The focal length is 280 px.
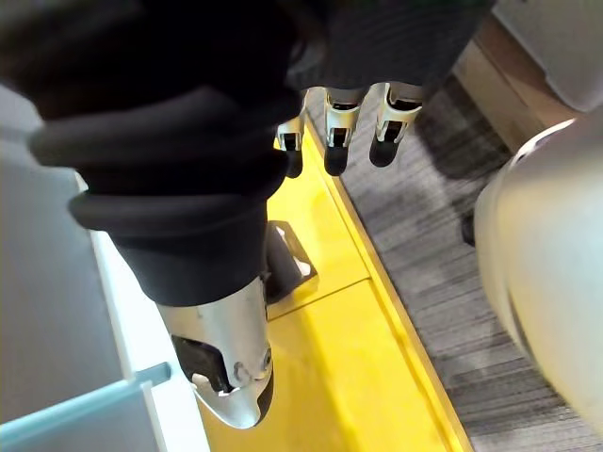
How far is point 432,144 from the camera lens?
0.578 metres

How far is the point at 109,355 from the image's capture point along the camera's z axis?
2.787ft

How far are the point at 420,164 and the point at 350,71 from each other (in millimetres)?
588

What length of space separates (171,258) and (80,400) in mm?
977

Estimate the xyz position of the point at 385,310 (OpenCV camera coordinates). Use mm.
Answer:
(130, 104, 404)

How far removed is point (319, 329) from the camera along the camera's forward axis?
438 millimetres

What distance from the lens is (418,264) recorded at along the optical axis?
0.580 metres

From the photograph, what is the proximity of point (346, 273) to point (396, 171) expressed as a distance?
30.4 cm

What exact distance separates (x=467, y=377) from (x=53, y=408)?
93.9 centimetres

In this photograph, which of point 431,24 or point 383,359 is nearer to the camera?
point 431,24

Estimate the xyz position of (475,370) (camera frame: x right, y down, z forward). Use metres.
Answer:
(0.330, 0.245, 0.521)

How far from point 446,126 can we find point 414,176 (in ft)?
0.360

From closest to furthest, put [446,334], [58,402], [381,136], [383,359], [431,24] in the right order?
1. [431,24]
2. [381,136]
3. [383,359]
4. [446,334]
5. [58,402]

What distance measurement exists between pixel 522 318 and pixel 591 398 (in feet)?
0.154

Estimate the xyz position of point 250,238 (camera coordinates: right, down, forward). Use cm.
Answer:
(-0.9, 0.1, 5.8)

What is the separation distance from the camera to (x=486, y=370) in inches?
20.17

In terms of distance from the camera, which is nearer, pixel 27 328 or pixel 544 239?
pixel 544 239

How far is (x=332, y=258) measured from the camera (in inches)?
17.10

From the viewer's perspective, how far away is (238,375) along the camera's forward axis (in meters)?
0.068

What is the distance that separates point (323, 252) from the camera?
44.1cm

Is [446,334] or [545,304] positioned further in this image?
[446,334]

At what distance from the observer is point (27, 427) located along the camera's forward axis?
0.646 m

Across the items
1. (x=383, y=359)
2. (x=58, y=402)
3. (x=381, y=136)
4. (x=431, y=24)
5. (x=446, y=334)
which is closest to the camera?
(x=431, y=24)
